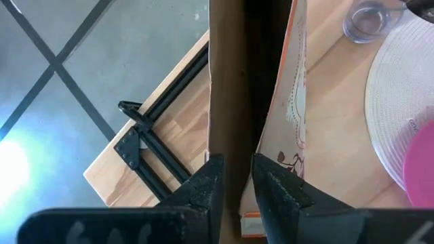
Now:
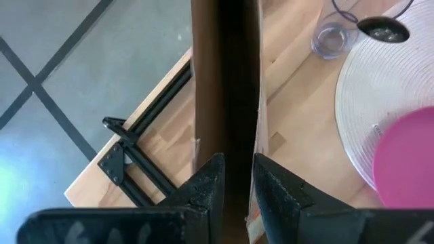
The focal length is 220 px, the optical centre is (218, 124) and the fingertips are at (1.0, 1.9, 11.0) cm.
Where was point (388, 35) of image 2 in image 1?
out of view
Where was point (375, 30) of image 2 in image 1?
[428, 9]
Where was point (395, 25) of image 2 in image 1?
out of view
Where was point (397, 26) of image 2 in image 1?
out of view
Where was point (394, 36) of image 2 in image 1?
out of view
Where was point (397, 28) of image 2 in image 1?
out of view
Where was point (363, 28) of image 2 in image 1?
[413, 7]
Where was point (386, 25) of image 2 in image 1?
out of view
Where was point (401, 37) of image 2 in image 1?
out of view
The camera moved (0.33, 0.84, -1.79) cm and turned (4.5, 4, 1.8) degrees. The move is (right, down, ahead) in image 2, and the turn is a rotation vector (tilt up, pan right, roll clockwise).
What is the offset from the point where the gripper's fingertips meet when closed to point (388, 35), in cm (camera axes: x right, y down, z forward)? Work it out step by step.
Same point in image 1: out of view, so can't triangulate
Depth: about 20.2 cm
Right of the camera: about 15.8 cm
Down from the camera: about -8.2 cm
Offset = (right, down, depth) - fingertips = (15.8, -8.2, 20.2) - (1.0, 1.9, 11.0) = (14.8, -10.1, 9.2) cm
If I closed now, would that point be between the fingertips? no
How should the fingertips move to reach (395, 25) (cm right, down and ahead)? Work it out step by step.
Same point in image 1: out of view, so can't triangulate
Depth: about 21.0 cm
Right of the camera: about 17.1 cm
Down from the camera: about -9.6 cm
Offset = (right, down, depth) - fingertips = (17.1, -9.6, 21.0) - (1.0, 1.9, 11.0) = (16.1, -11.5, 10.0) cm
If I closed now, would that point be between the fingertips? no
